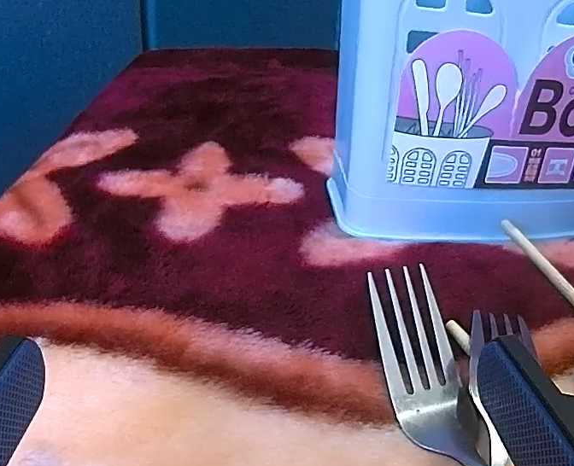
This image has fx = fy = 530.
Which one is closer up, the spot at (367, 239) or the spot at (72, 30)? The spot at (367, 239) is nearer the lens.
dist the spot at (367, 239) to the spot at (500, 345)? About 12.8 centimetres.
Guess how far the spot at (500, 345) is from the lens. Roughly 10.9 centimetres.
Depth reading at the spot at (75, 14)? It's 54.1 centimetres away.
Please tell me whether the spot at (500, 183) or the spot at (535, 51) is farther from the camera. I think the spot at (500, 183).
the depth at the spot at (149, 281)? 19.4 centimetres, roughly.
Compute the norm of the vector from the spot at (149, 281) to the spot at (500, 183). It's about 15.6 centimetres.
